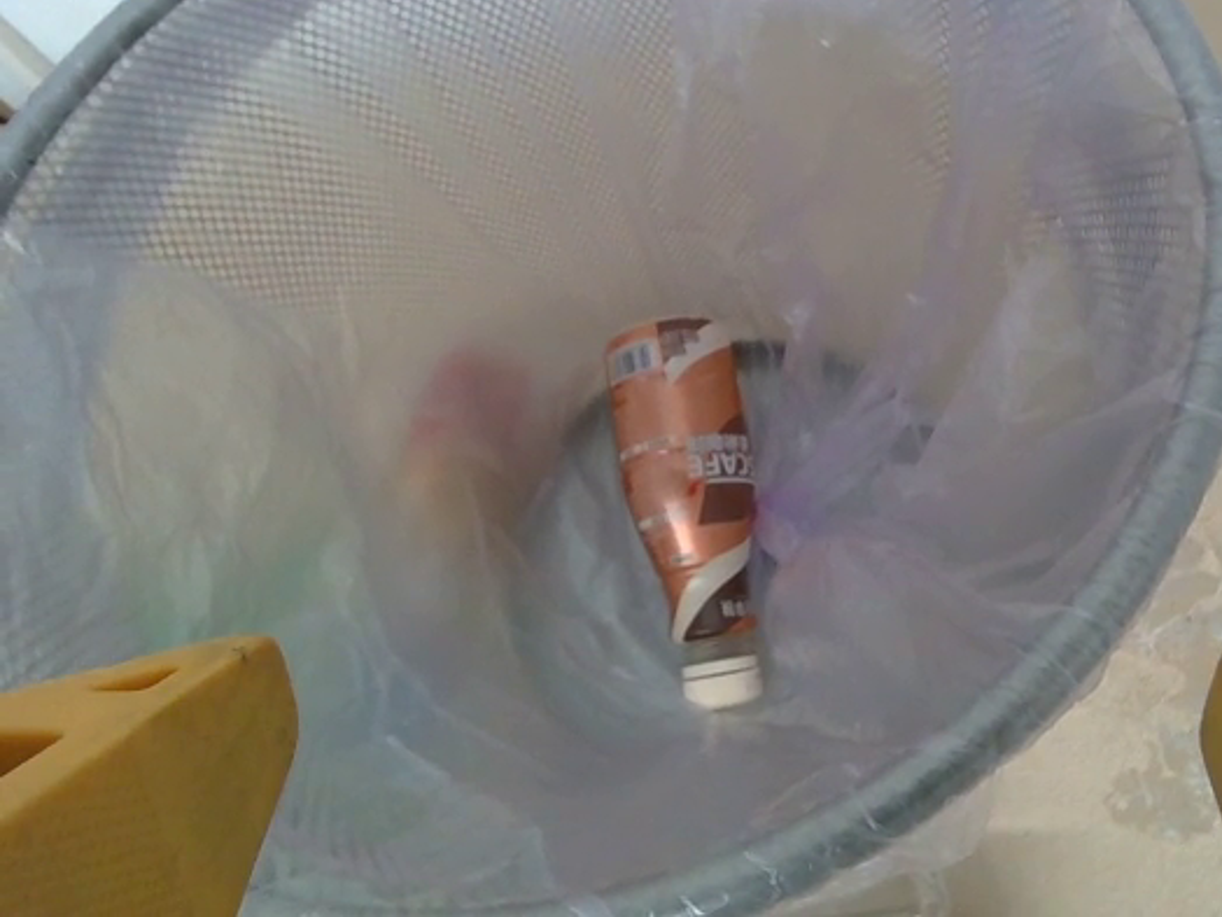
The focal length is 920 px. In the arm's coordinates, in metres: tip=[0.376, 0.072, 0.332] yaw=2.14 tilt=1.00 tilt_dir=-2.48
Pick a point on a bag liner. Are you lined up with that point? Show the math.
Bag liner: pixel (933, 148)
Where the gripper would land if it went straight down: (867, 831)
Gap right in the picture ≈ 0.038 m
Gap up in the picture ≈ 0.171 m
Picture right, in the arm's axes = (cos(yaw), sin(yaw)) = (cos(2.14), sin(2.14)) = (-0.539, 0.842)
Picture up, in the arm's axes = (-sin(yaw), cos(yaw)) = (-0.842, -0.539)
Move = gap right × picture right + gap up × picture up = 0.038 × (-0.539, 0.842) + 0.171 × (-0.842, -0.539) = (-0.164, -0.060) m
Target = tip + move = (0.376, 0.072) + (-0.164, -0.060) = (0.212, 0.012) m
Distance to move = √((-0.164)² + (-0.060)²) = 0.175 m
Lined up (within 0.02 m)? 0.175 ≥ 0.02, so no
